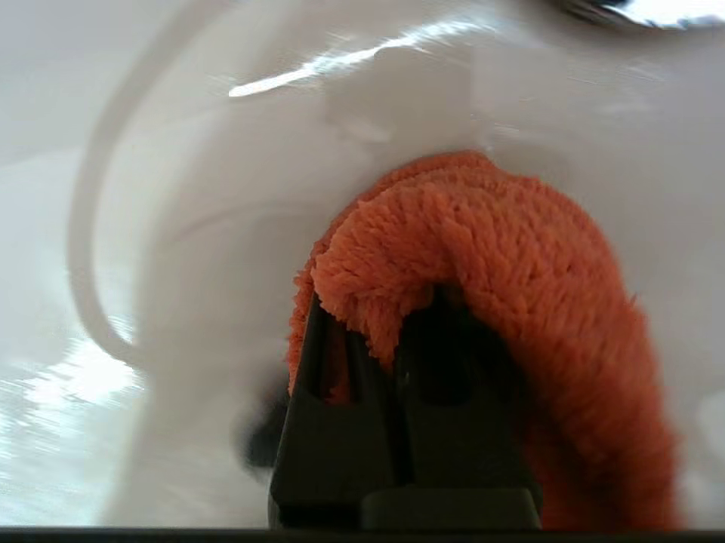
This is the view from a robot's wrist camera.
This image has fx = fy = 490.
When you look at this photo, can you tell me which of the two, the surface at [524, 44] or the surface at [177, 402], is positioned farther away from the camera that took it? Reply in plain English.
=> My answer is the surface at [177, 402].
I'd like the distance from the camera to the surface at [58, 48]. Reply in plain English.
=> 0.109 m, roughly.
What's the distance to the surface at [368, 67] from the camera position? Reply in plain English.
=> Approximately 0.113 m.
Work out which of the surface at [326, 146] and the surface at [182, 423] is closer to the camera. Reply in plain English.
=> The nearer one is the surface at [326, 146].
how far away is the surface at [293, 140] from the camera in this shot
Reply in plain English.
=> I'd say 0.116 m.
How far does the surface at [177, 402] sit from the surface at [58, 48]? Reply in plain English.
=> Straight line: 0.096 m.
how far apart the surface at [524, 44] and the surface at [368, 67]
Reply in plain English.
=> Roughly 0.036 m in a straight line.
